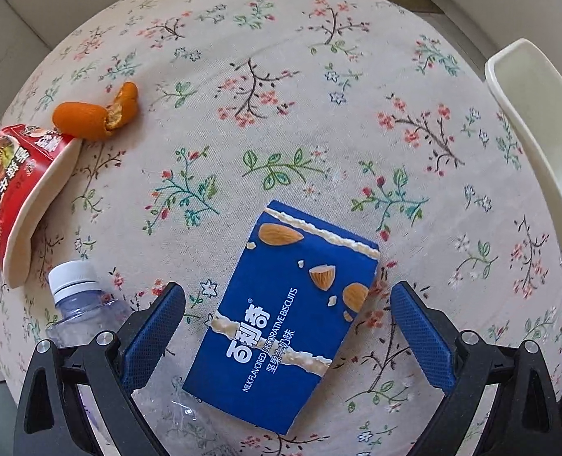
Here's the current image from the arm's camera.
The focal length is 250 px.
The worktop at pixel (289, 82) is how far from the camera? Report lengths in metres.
~0.134 metres
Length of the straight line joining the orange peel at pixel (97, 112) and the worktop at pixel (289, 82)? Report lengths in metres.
~0.128 metres
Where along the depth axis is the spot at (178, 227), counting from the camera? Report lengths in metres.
~0.126 metres
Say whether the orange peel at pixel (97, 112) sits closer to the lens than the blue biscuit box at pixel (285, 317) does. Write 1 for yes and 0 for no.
0
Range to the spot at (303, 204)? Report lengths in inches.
~4.8 inches
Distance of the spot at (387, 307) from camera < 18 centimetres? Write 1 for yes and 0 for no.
1
